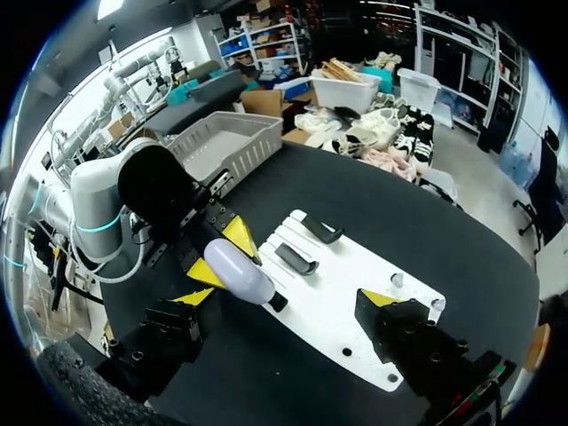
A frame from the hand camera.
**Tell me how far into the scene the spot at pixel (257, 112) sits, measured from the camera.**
138.5 cm

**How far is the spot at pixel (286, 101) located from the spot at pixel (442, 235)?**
194.7 cm

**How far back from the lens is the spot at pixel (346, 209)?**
32.0 cm

